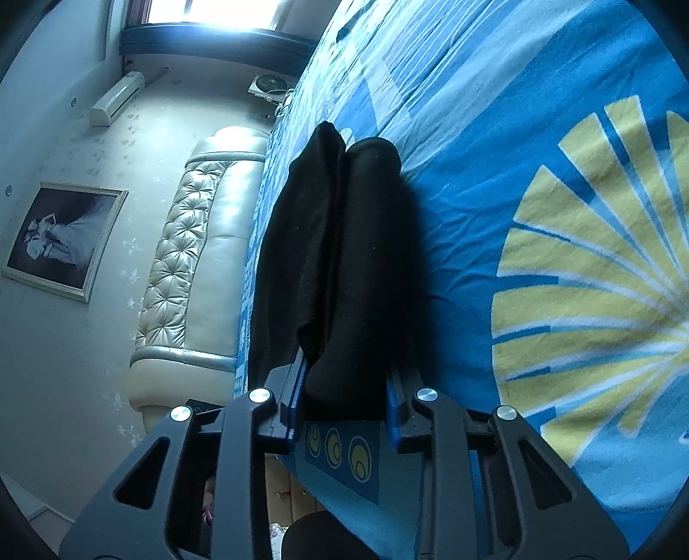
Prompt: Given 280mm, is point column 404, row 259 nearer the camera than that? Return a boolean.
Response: True

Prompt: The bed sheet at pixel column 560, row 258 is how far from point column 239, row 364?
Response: 109.5cm

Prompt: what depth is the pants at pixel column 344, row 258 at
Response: 10.9cm

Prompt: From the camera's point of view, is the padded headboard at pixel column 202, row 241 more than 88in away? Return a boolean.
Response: False

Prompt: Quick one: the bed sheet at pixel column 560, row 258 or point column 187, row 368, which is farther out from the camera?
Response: Point column 187, row 368

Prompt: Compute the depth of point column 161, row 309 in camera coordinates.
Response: 105.2cm

